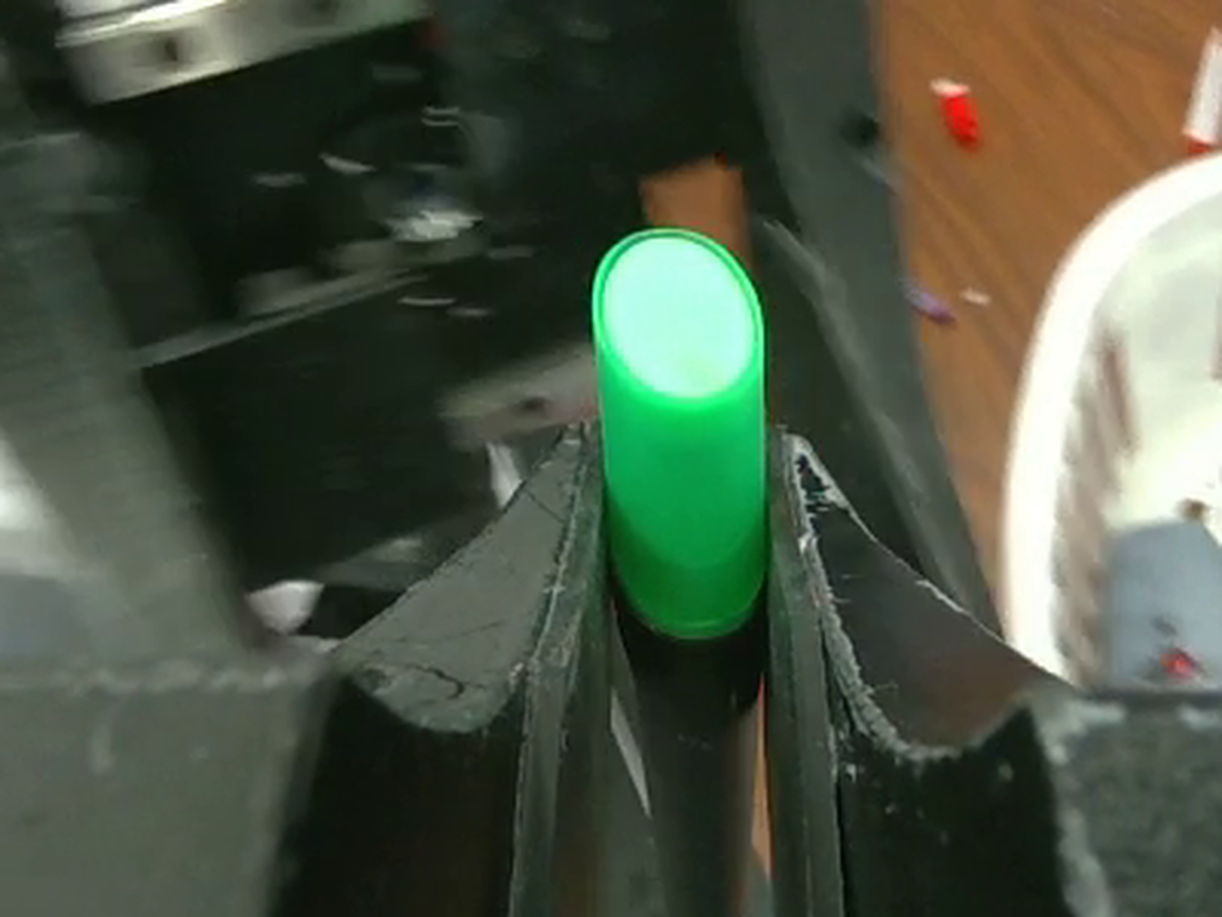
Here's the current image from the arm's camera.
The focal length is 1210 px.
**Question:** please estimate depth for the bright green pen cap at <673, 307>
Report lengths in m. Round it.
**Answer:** 0.11 m

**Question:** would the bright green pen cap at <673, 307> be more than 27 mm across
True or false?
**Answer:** false

